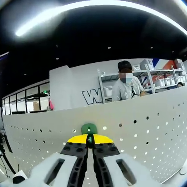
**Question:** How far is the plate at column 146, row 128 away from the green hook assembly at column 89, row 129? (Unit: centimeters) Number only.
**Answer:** 10.0

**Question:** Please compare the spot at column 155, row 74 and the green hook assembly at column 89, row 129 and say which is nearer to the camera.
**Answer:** green hook assembly at column 89, row 129

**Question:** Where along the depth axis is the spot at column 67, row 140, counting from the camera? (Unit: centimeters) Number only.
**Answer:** 12.4

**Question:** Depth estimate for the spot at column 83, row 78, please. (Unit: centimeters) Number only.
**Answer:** 267.4

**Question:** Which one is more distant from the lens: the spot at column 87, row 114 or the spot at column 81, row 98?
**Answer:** spot at column 81, row 98

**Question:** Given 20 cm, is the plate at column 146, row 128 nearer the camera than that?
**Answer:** yes

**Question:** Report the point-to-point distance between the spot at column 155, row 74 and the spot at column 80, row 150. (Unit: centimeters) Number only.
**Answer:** 335.5

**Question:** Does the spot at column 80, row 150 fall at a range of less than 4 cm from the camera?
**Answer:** no

